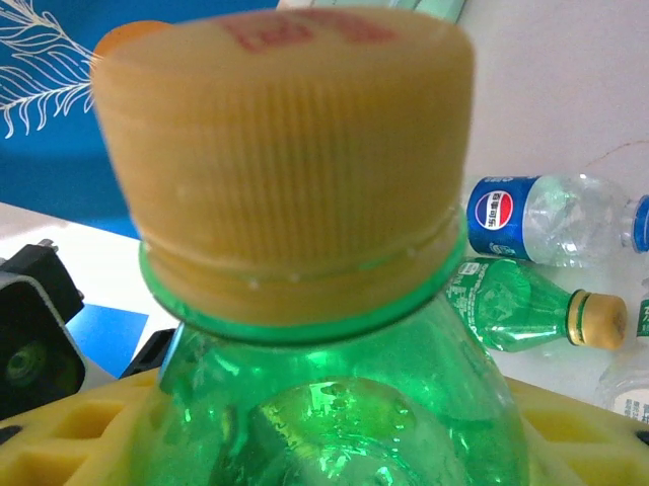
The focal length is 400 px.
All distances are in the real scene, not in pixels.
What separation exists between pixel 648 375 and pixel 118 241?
2.026 feet

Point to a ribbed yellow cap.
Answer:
(285, 152)

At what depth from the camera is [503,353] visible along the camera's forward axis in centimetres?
28.4

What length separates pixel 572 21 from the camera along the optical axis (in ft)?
1.041

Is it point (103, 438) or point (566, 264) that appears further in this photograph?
point (566, 264)

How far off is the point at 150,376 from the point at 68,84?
55.3 centimetres

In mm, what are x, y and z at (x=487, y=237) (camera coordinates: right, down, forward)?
(111, -4, 268)

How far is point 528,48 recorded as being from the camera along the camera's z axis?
13.55 inches

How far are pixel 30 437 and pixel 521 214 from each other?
255 mm

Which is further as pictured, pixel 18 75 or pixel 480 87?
pixel 18 75

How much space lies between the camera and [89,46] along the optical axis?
494 millimetres

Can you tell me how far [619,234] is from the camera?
218 millimetres

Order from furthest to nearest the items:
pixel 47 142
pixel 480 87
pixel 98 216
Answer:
1. pixel 98 216
2. pixel 47 142
3. pixel 480 87

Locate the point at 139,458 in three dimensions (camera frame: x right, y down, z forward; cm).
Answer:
(-2.9, 3.4, 6.3)

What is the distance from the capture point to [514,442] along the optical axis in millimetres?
63

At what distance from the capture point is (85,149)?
20.94 inches

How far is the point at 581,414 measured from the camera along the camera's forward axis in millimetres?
69

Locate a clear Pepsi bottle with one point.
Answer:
(548, 217)

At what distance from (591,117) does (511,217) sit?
0.108 metres
